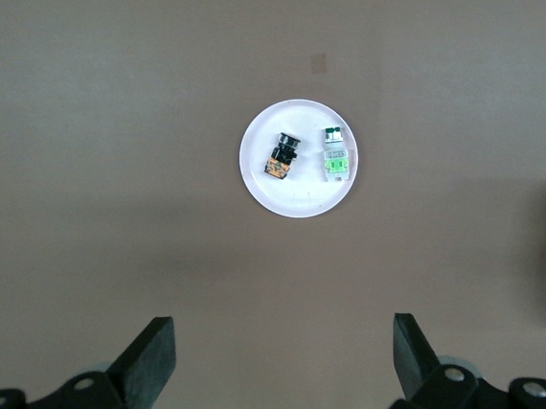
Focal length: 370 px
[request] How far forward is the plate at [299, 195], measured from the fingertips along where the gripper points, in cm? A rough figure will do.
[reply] The plate at [299, 195] is 44cm ahead.
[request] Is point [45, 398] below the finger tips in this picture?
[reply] Yes.
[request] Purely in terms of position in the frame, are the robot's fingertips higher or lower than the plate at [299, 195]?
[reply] In the frame, the robot's fingertips appear lower than the plate at [299, 195].
